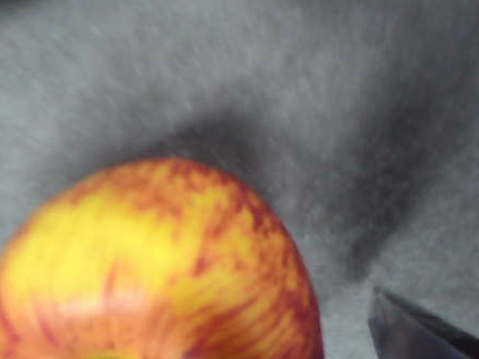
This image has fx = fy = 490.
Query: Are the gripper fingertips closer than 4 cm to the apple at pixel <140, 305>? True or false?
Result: false
